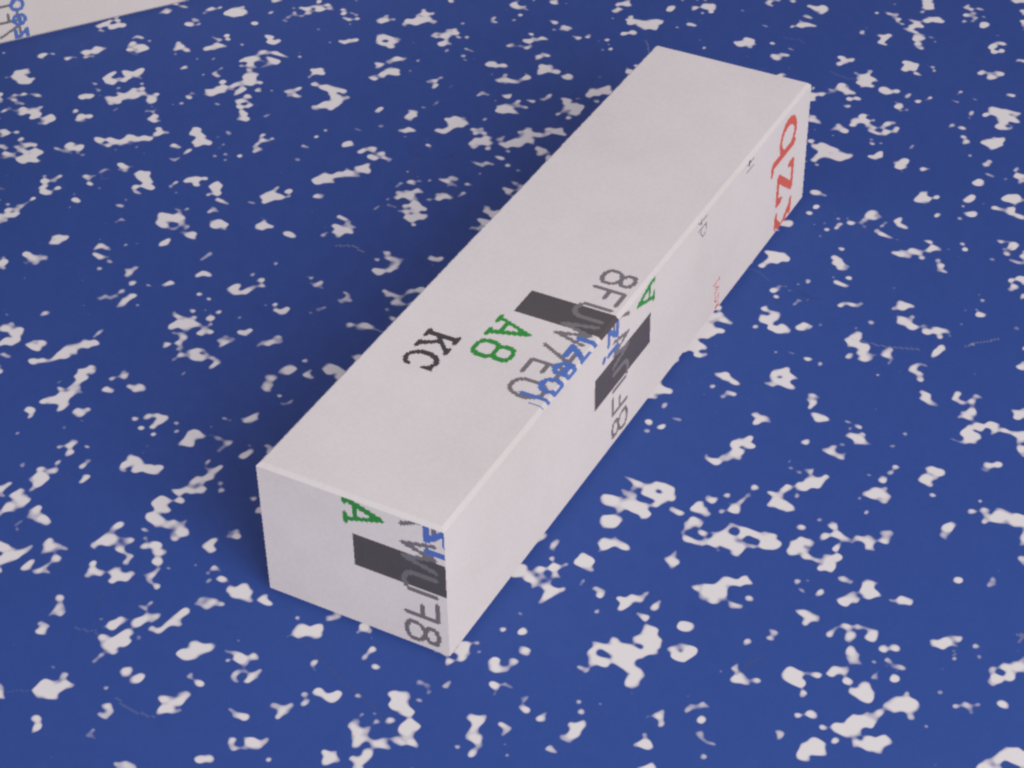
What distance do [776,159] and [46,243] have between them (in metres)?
0.183

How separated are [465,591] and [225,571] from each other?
0.056 meters

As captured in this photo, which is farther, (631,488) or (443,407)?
(631,488)

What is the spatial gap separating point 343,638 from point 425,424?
46 millimetres

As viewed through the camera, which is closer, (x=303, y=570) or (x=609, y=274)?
(x=303, y=570)

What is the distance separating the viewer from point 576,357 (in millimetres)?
443

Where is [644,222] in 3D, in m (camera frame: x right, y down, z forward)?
(0.030, -0.036, 0.481)

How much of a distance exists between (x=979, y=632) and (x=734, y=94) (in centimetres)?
15.9

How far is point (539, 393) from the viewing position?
1.423ft

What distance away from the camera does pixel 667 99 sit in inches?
20.57

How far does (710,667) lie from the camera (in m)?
0.421

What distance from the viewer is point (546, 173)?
1.632 ft

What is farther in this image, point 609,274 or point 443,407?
point 609,274

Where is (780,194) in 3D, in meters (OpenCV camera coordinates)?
(0.067, -0.047, 0.532)

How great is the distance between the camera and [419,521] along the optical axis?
1.328ft

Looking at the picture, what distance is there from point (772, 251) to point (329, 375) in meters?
0.117

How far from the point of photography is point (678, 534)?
1.480 ft

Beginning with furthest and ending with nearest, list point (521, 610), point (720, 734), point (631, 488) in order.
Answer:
1. point (631, 488)
2. point (521, 610)
3. point (720, 734)

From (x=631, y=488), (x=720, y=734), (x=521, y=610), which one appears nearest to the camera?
(x=720, y=734)

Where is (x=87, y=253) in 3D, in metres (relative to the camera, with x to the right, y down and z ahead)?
(-0.106, -0.033, 0.535)

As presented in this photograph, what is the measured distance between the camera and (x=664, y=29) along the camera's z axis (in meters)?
0.619

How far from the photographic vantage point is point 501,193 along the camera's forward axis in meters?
0.554

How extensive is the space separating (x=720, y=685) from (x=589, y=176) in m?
0.135
